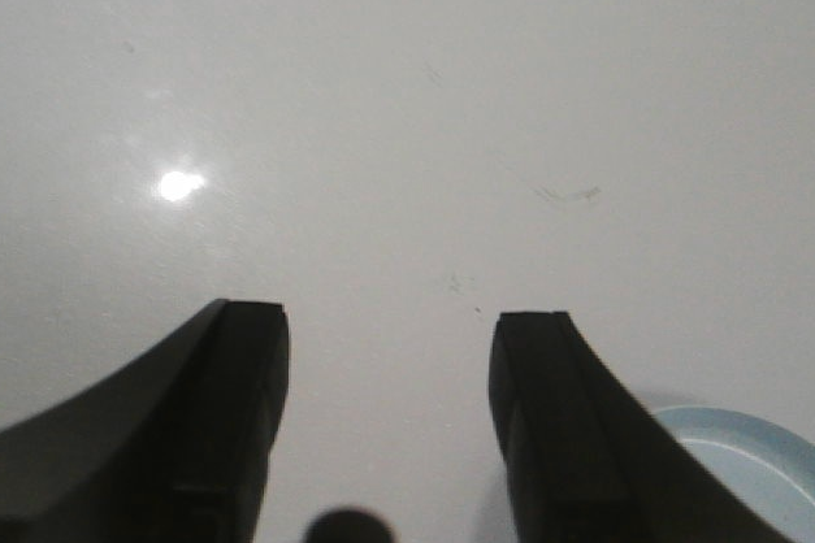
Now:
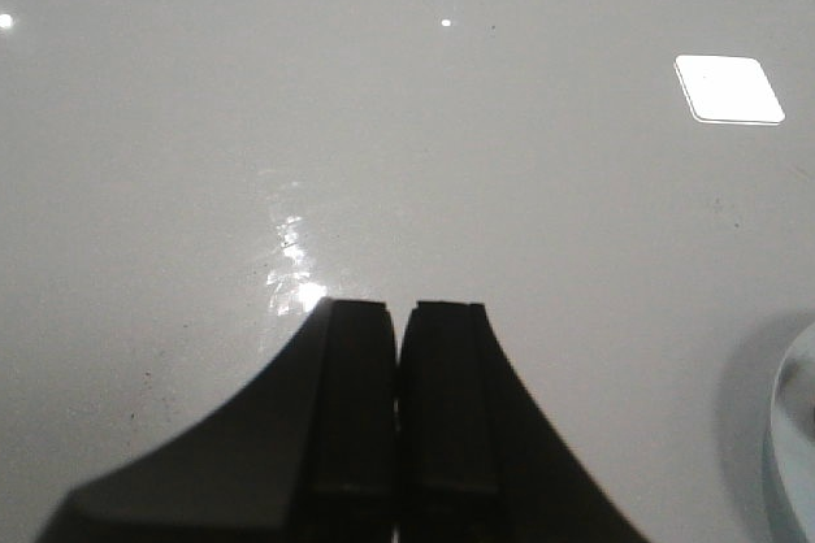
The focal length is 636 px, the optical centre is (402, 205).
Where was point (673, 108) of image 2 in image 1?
[395, 126]
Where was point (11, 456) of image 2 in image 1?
out of view
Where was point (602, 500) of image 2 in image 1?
on the gripper
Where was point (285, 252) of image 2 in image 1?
out of view
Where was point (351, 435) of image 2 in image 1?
on the gripper
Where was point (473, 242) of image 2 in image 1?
hidden
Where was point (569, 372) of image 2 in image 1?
out of view
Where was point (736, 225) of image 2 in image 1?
[475, 300]
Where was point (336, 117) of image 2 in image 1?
out of view
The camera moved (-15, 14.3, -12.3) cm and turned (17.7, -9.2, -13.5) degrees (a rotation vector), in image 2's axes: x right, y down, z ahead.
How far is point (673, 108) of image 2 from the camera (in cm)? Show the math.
In image 1: (395, 126)
Lens distortion: small
Corrected for the turn = (395, 126) rotated by (-17.7, 9.2, 13.5) degrees = (494, 336)
Parallax in y = 336 - 108 = 228 px
Pixels from centre = 336 - 205 = 131 px
Depth = (focal length × move down - pixels from centre × move ahead) / parallax = (636 × 14.3 - 131 × (-12.3)) / 228 = (9094.8 - (-1611.3)) / 228 = 10706.1 / 228 = 47.0 cm
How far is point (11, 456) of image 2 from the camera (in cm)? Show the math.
In image 1: out of view, so can't triangulate
Depth by eye ≈ 29.2 cm
